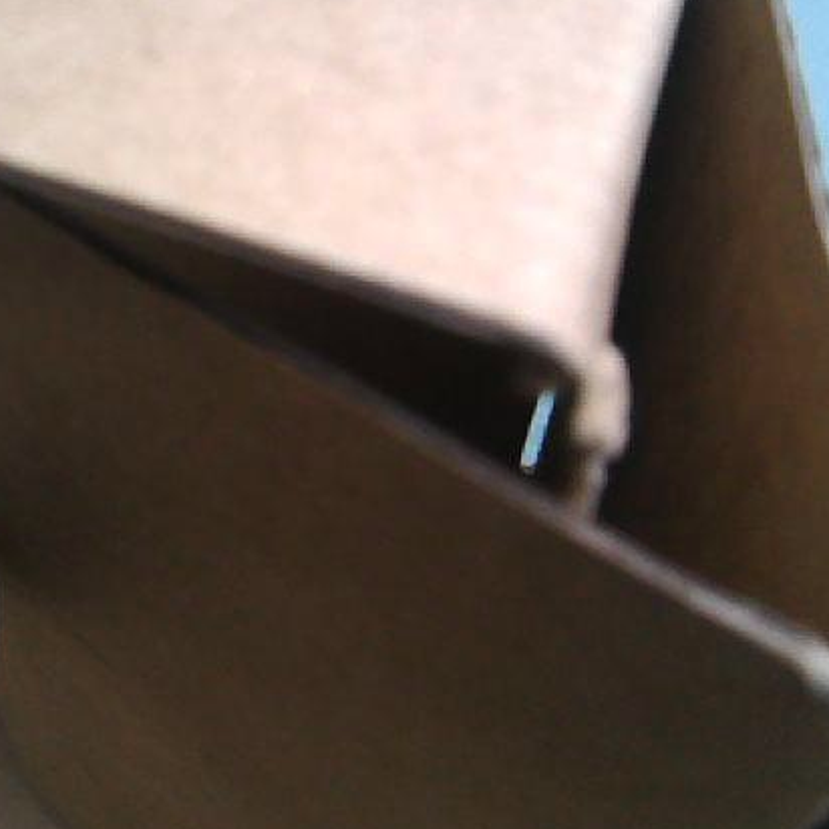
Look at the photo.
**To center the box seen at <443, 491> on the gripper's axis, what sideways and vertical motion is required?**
Right 0.9 centimeters, then up 4.0 centimeters

